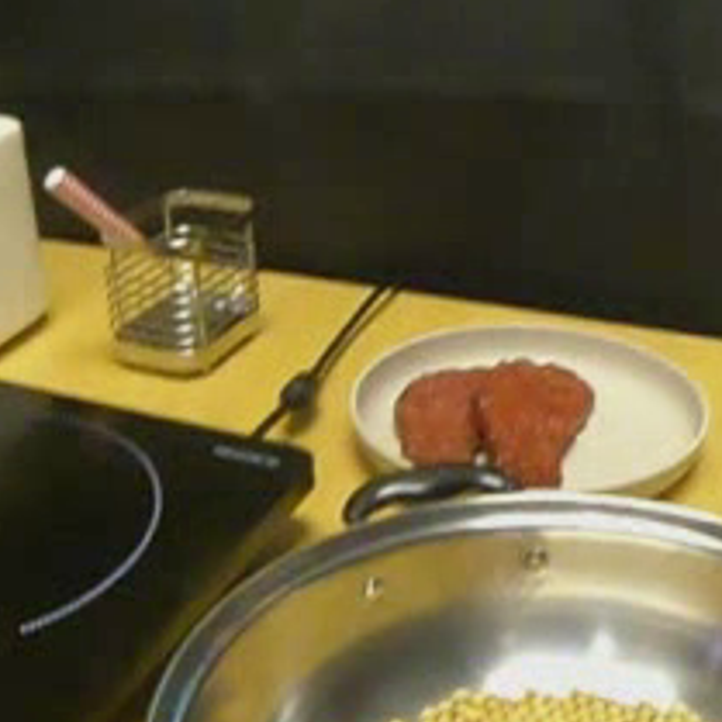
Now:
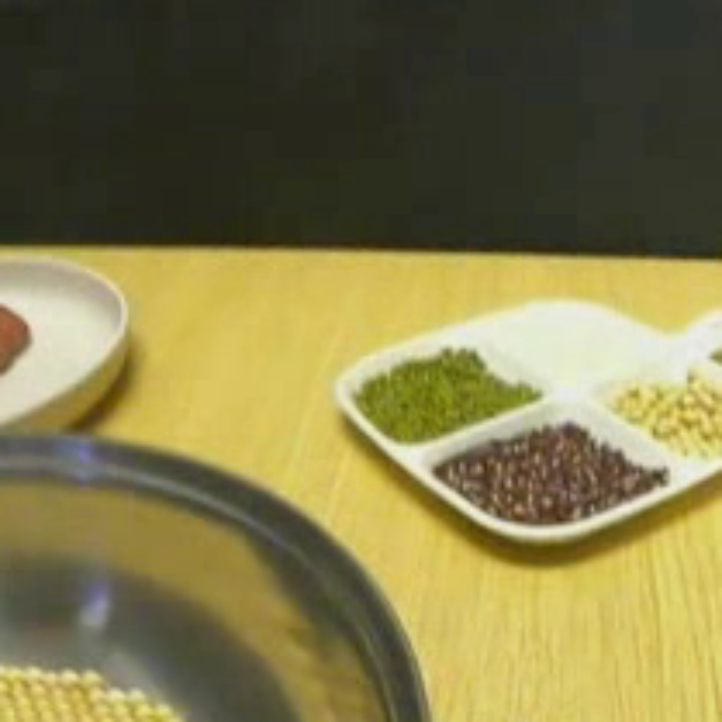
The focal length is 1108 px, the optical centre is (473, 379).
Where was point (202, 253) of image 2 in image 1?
[713, 343]
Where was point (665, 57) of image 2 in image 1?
out of view
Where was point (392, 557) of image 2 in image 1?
out of view
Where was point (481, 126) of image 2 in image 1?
out of view
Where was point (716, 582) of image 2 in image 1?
out of view
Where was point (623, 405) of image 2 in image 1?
out of view
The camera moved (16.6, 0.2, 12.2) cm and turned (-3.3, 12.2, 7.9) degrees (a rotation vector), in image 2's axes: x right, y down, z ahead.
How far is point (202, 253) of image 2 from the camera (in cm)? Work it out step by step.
In image 1: (713, 343)
Lens distortion: too large to triangulate
Depth by eye ~ 69.0 cm
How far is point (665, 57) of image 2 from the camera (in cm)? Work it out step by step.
In image 1: out of view, so can't triangulate
Depth by eye ~ 62.5 cm
